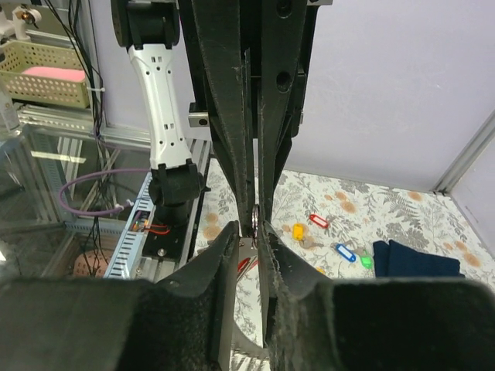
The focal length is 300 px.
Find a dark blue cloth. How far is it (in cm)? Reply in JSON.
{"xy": [396, 260], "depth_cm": 62.2}
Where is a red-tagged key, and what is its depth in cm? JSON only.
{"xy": [317, 219], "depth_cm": 69.9}
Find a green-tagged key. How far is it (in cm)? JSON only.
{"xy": [366, 262], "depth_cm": 63.2}
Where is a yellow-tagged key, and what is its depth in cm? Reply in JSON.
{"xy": [298, 229], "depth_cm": 66.0}
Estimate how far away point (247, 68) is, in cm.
15.3
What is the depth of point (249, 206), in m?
0.161
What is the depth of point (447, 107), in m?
0.774
